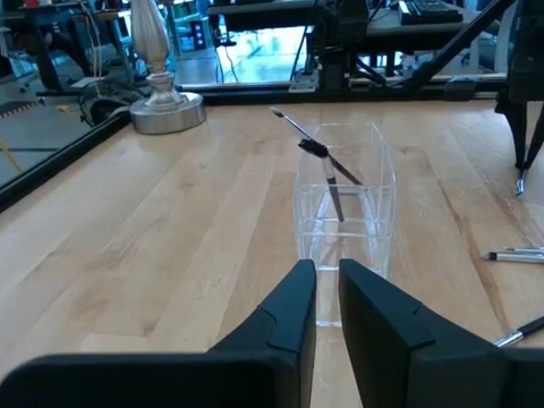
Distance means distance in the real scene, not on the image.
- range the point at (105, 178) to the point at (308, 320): 47.2 centimeters
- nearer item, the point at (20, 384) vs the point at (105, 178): the point at (20, 384)
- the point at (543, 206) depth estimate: 34.0 centimeters
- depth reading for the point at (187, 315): 27.0 centimeters
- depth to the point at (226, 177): 45.9 centimeters
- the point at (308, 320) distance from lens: 7.4 centimeters
